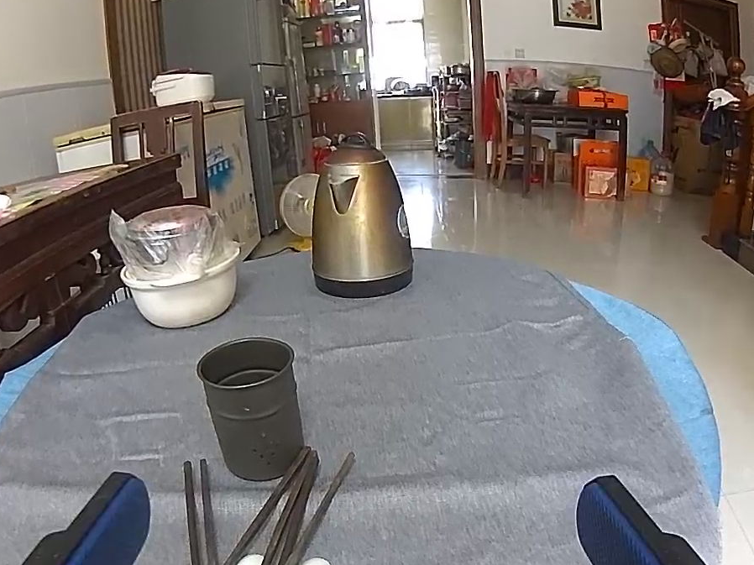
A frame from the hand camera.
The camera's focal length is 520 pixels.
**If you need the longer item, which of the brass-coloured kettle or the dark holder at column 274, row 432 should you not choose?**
the dark holder

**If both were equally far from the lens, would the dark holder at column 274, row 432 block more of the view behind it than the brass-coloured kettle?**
no

